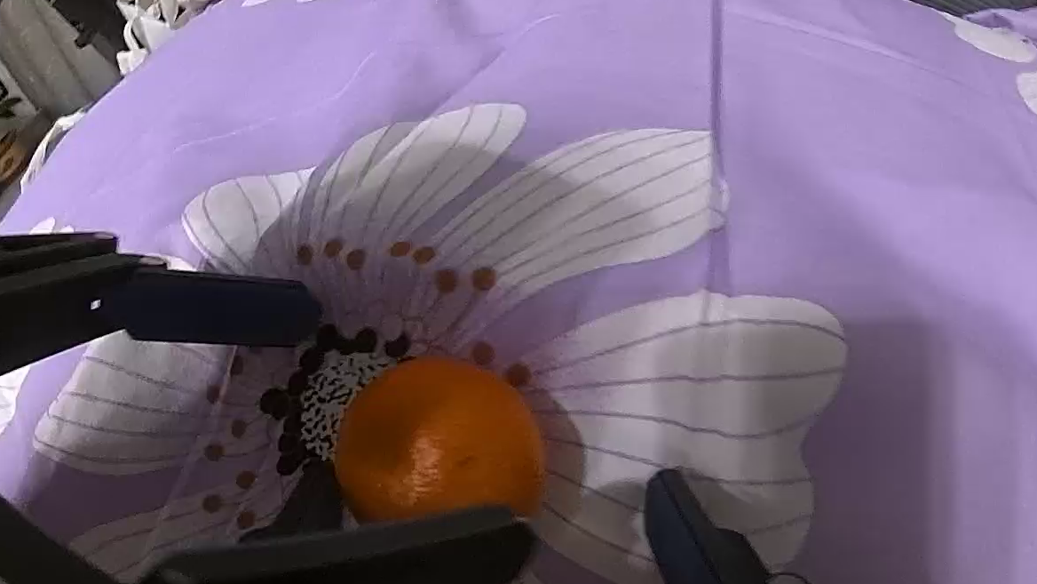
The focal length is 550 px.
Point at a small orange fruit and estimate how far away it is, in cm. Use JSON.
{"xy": [434, 434], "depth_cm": 10.3}
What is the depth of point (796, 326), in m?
0.104
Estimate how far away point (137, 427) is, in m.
0.145
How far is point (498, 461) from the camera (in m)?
0.102
